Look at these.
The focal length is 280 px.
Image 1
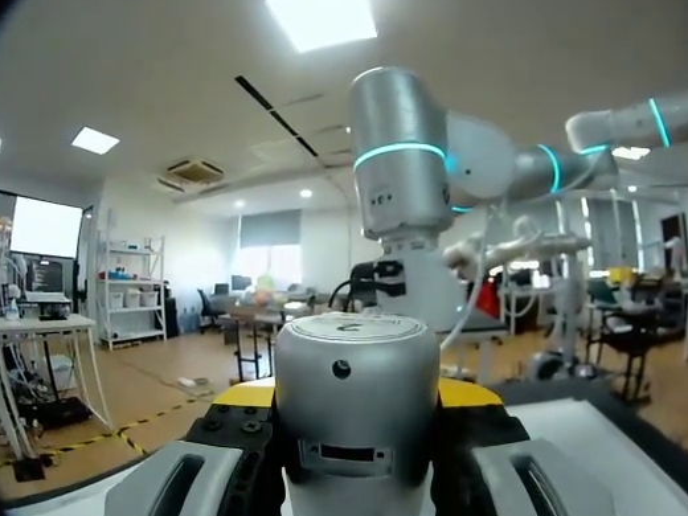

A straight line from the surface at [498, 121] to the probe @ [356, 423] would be 3.3 m long.
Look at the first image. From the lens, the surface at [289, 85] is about 2.1 m away.
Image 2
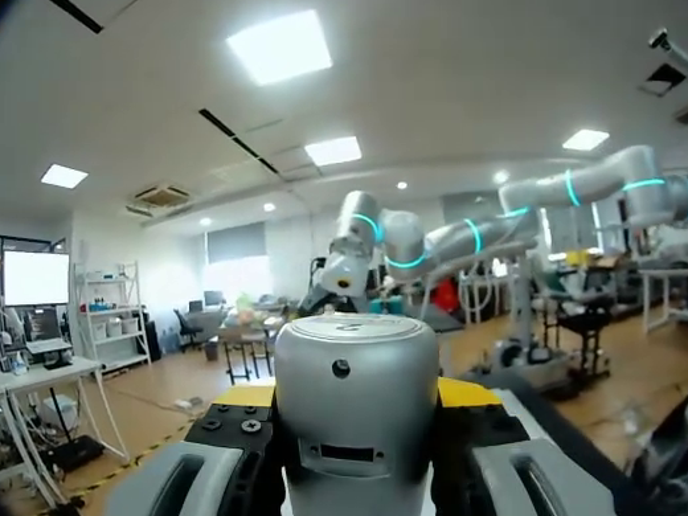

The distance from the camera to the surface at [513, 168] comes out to 3.8 m.
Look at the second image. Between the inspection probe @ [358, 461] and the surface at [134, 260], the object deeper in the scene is the surface at [134, 260].
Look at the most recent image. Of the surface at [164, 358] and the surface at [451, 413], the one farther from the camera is the surface at [164, 358].
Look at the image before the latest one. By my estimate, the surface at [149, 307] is 3.6 m from the camera.
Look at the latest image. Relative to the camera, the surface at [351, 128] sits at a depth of 2.8 m.
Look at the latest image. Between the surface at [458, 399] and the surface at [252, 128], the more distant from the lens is the surface at [252, 128].
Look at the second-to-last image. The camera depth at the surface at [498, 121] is 2.5 m.
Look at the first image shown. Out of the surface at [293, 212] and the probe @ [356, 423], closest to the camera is the probe @ [356, 423].
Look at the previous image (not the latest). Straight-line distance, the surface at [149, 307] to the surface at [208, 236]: 2.2 m.
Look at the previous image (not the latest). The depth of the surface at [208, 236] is 5.4 m.
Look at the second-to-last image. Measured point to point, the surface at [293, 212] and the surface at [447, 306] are 5.2 m apart.
